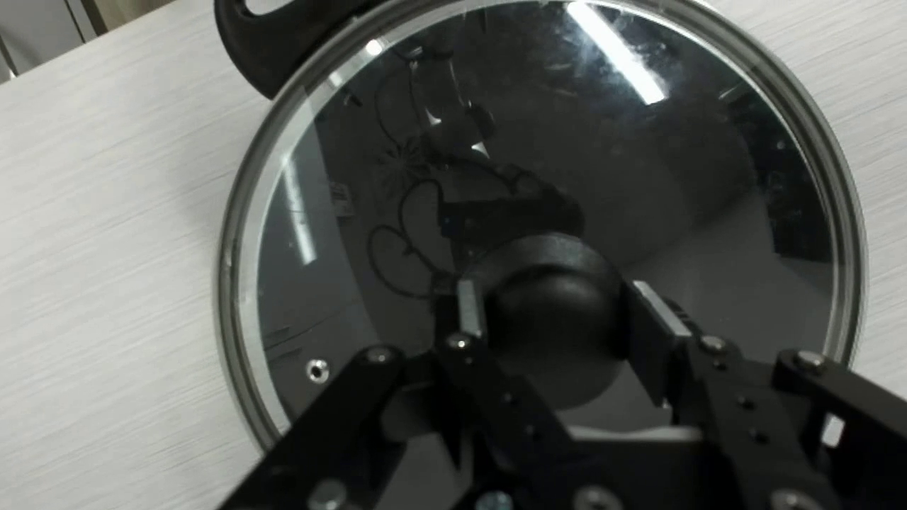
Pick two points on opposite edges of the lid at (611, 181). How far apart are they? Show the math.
Actual span: about 24.5 cm
Endpoints: (223, 239), (838, 148)
Span in the image = sqrt((838 - 223)^2 + (239 - 148)^2) = 622 px
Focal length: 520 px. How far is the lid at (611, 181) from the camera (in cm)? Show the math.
Distance = focal length * actual span / span in the image = 520 * 24.5 / 622 = 20.5 cm
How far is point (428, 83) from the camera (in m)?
0.203
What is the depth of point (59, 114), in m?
0.334
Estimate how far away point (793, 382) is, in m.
0.116
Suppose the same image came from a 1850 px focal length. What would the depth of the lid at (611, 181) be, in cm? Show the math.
Distance = focal length * actual span / span in the image = 1850 * 24.5 / 622 = 72.9 cm
